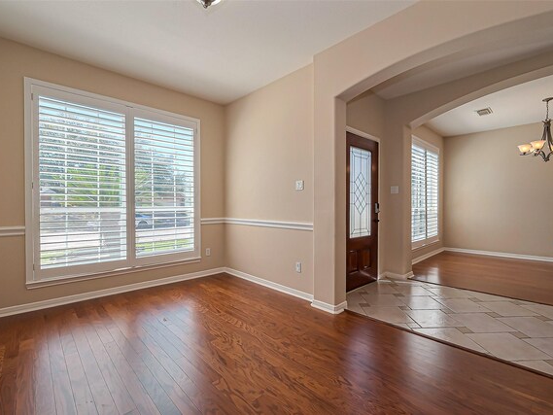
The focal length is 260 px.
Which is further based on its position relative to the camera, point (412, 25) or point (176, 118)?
point (176, 118)

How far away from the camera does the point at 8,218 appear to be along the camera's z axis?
2.83 metres

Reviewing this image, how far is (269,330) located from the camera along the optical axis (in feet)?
8.25

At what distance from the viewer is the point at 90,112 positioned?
3.30 m

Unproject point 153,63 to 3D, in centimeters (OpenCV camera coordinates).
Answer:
(-154, -180, 327)

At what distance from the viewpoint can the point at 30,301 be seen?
9.73 feet

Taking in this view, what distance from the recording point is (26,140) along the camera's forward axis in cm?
290

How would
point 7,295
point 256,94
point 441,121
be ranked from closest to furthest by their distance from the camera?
point 7,295 → point 256,94 → point 441,121

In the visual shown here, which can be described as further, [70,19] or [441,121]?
[441,121]

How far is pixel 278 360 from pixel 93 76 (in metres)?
3.92

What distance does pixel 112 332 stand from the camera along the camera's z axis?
2481mm

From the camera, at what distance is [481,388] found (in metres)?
1.69

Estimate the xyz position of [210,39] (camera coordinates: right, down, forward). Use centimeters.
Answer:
(-70, -178, 276)

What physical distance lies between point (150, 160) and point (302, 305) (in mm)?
2919

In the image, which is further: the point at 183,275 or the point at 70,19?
the point at 183,275

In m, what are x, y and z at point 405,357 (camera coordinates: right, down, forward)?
(1.04, 1.20, 2.05)

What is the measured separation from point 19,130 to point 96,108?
807 mm

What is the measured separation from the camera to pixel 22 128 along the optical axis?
289cm

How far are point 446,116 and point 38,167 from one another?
6.46m

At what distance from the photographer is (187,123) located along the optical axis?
13.7ft

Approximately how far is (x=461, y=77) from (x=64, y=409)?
200 inches

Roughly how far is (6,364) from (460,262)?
6.68 m

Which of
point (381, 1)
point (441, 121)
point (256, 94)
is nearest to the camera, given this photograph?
point (381, 1)
